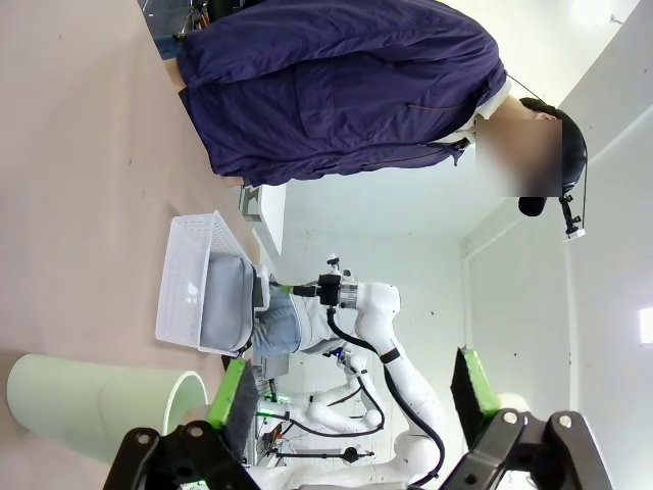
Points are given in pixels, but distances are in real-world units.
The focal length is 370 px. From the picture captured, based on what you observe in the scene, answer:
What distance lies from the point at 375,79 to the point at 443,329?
3.362 meters

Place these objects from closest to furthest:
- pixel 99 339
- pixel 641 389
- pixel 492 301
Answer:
pixel 99 339 < pixel 641 389 < pixel 492 301

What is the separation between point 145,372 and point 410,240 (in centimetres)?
394.2

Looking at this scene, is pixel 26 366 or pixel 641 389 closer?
pixel 26 366

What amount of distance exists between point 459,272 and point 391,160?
10.853ft

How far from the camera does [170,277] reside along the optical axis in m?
0.530

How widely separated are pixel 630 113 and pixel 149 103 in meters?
2.399

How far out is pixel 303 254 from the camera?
3.985 m

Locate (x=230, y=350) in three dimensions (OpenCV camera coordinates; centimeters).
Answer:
(-19.4, 16.2, 65.6)

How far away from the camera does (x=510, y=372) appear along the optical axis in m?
2.785

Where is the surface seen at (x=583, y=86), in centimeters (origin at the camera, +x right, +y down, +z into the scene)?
(176.8, -125.9, 197.9)

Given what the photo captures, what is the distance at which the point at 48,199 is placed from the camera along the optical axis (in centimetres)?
26.4

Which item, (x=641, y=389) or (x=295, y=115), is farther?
(x=641, y=389)

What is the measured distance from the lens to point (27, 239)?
23.8cm

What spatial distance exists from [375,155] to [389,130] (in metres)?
0.091

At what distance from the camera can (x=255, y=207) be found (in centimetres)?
150.3

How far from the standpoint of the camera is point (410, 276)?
3.887 meters

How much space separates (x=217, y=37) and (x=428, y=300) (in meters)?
3.527

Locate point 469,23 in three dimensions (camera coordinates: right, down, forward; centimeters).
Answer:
(26.4, -46.5, 57.7)

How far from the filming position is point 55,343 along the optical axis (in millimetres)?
273

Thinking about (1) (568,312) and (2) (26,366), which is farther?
(1) (568,312)

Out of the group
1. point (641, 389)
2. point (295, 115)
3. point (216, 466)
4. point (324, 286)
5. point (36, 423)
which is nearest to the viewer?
point (216, 466)

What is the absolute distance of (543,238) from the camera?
2583 mm
